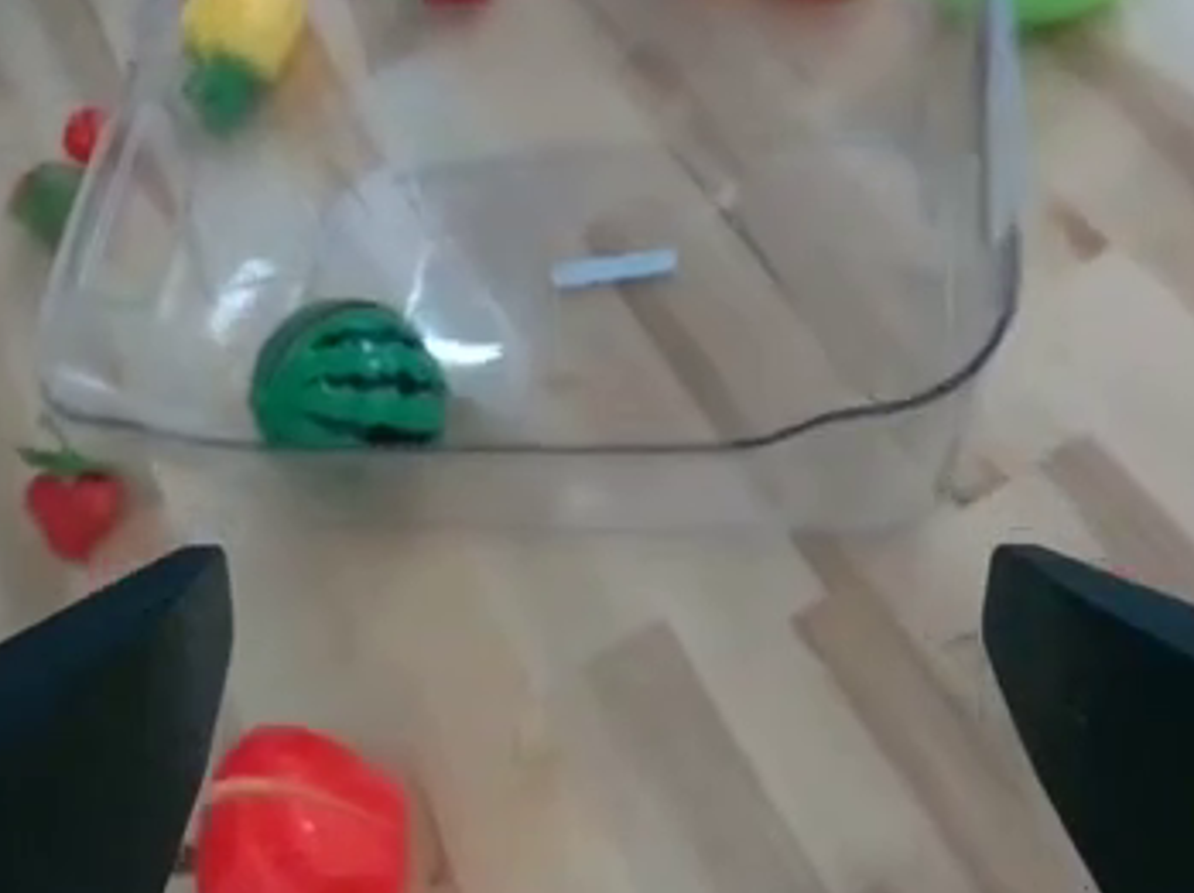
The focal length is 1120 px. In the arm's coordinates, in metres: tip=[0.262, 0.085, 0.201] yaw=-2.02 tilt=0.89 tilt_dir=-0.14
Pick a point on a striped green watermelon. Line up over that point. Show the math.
Striped green watermelon: pixel (347, 374)
Spot straight below the gripper: (859, 831)
Error right in the image: about -0.127 m
Error up in the image: about 0.126 m
Image right, in the arm's axes = (cos(yaw), sin(yaw)) = (cos(-2.02), sin(-2.02)) = (-0.434, -0.901)
Image up, in the arm's axes = (-sin(yaw), cos(yaw)) = (0.901, -0.434)
Move = error right * image right + error up * image up = -0.127 * (-0.434, -0.901) + 0.126 * (0.901, -0.434) = (0.169, 0.060) m
New position = tip + move = (0.262, 0.085) + (0.169, 0.060) = (0.431, 0.145) m
Distance to move = sqrt(0.169^2 + 0.060^2) = 0.179 m
Already lined up (within 0.02 m)? 0.179 >= 0.02, so no
